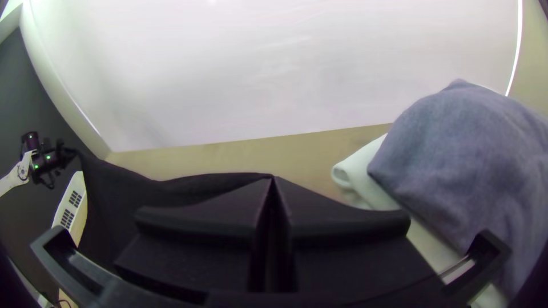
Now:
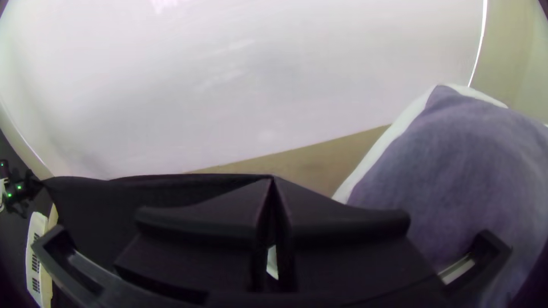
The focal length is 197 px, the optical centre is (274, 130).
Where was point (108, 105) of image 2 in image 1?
[189, 79]
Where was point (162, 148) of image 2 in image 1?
[235, 122]
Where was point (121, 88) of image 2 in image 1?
[205, 66]
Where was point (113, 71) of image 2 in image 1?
[200, 50]
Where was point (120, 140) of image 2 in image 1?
[194, 112]
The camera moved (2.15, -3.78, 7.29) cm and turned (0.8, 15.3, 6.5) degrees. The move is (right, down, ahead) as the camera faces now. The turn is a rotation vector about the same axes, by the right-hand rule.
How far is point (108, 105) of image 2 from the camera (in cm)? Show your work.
Same point in image 1: (189, 79)
Lens distortion: too large to triangulate
Depth ≈ 32.0 cm
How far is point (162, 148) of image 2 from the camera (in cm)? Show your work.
Same point in image 1: (235, 122)
Lens distortion: too large to triangulate
Depth ≈ 41.9 cm
